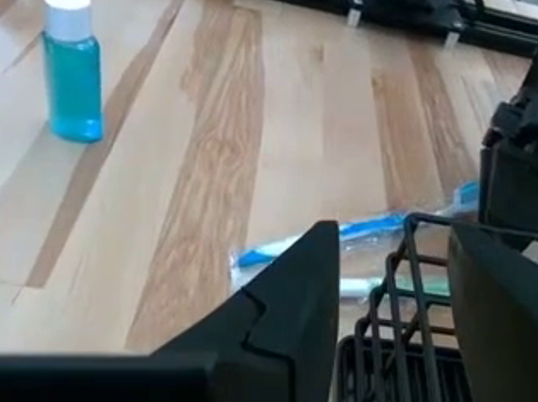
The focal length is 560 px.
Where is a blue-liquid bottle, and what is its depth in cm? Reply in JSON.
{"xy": [72, 50], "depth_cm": 30.1}
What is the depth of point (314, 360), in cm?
7.4
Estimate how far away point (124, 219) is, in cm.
30.1
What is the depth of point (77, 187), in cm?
31.0
